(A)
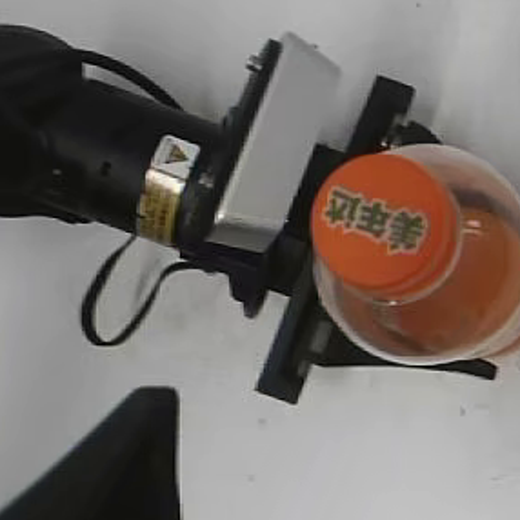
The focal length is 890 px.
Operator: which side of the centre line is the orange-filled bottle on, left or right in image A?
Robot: Right.
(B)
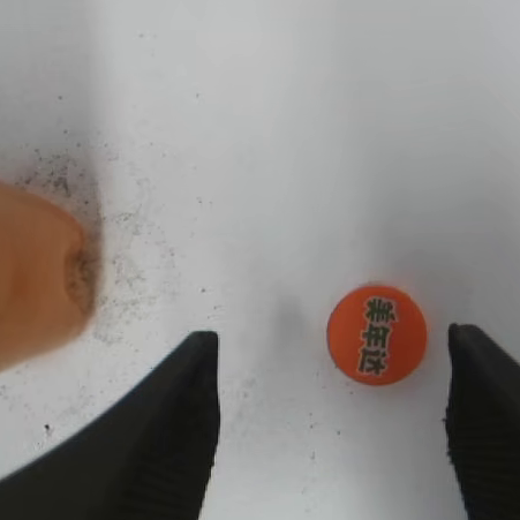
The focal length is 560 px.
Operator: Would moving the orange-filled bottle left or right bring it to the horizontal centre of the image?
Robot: Right.
